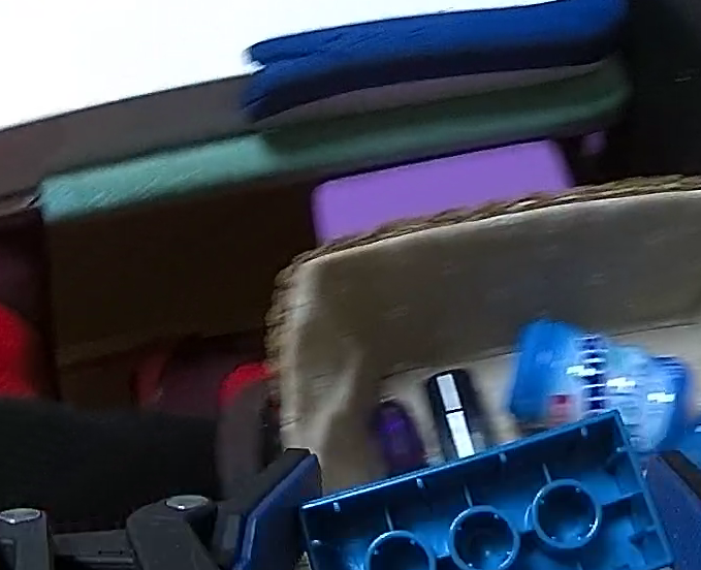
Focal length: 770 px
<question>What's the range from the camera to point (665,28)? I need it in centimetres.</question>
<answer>37.7 centimetres</answer>
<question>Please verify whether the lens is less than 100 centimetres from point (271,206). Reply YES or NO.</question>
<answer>YES</answer>
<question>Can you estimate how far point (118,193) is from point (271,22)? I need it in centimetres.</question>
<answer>12.7 centimetres</answer>
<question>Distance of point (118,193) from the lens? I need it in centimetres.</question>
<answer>42.3 centimetres</answer>
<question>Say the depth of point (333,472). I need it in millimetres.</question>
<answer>288 millimetres</answer>
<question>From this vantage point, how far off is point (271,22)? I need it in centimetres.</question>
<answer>40.7 centimetres</answer>
